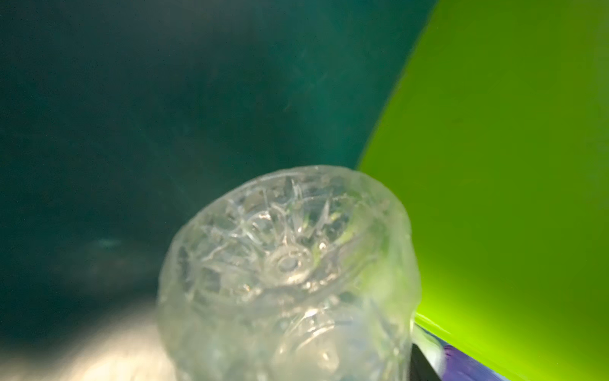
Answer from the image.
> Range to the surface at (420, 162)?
about 13.7 cm
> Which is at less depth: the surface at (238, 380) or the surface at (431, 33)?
the surface at (238, 380)
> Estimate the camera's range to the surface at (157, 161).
about 8.5 cm
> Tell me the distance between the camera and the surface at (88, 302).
about 7.9 cm
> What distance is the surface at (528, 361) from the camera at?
about 8.4 cm
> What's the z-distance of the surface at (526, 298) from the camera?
about 8.7 cm
